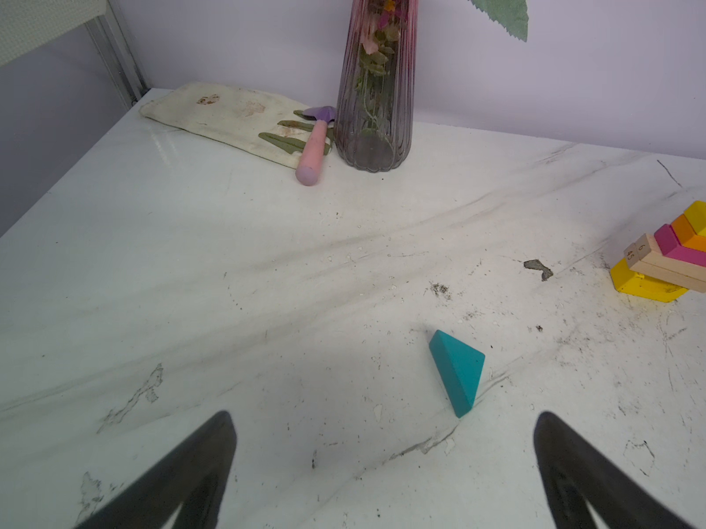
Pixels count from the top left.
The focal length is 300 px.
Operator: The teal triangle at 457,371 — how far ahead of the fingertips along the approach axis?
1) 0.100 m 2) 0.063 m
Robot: 1) 0.100 m
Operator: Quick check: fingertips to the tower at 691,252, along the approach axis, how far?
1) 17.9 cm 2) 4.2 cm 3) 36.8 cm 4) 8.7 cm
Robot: 1) 17.9 cm
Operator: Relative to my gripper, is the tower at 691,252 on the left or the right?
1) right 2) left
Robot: 1) right
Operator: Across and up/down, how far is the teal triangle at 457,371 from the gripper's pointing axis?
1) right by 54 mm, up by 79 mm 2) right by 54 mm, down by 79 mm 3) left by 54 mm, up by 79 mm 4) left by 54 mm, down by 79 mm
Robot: 2) right by 54 mm, down by 79 mm
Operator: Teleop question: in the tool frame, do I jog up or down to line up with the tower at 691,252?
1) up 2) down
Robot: 2) down
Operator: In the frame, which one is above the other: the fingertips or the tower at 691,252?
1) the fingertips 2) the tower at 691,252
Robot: 2) the tower at 691,252
